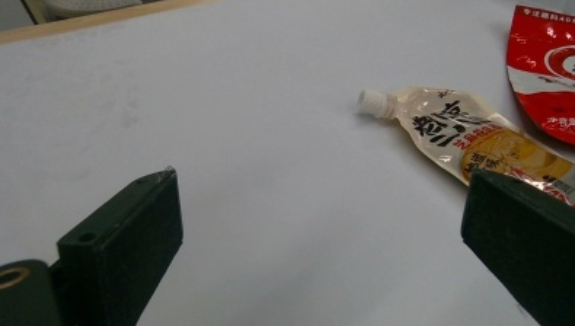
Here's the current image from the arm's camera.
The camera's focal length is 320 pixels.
* **far object the spot at pixel [53, 127] vs the spot at pixel [574, 8]:** the spot at pixel [574, 8]
* **the spot at pixel [465, 281] range from camera:** 16 cm
* **sensor-to-spot at pixel [109, 237] distance:** 6 cm
